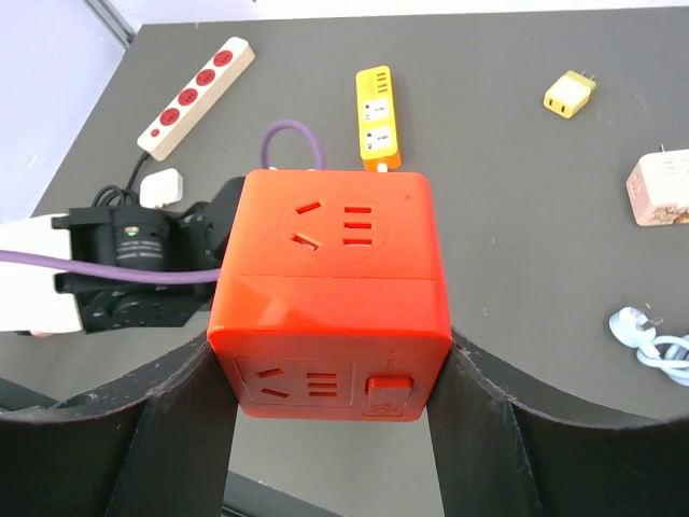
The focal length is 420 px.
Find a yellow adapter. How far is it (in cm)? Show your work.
Position in the image: (379, 145)
Edges: (359, 121), (394, 117)
Size in pixels = √((394 - 359)² + (121 - 117)²) = 35 px
True size ≈ 4.8 cm
Distance from the camera = focal length × true size / size in pixels = 420 × 4.8 / 35 = 57.6 cm
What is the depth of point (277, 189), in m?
0.128
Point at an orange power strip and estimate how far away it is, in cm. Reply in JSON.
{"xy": [328, 329], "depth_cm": 10.1}
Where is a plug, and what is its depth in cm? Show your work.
Position in the image: (659, 180)
Edges: (657, 152), (657, 224)
Size in pixels = 224 - 152 = 72 px
True size ≈ 7.4 cm
Distance from the camera = focal length × true size / size in pixels = 420 × 7.4 / 72 = 43.2 cm
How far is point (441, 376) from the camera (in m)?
0.115
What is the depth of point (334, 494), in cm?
43.2
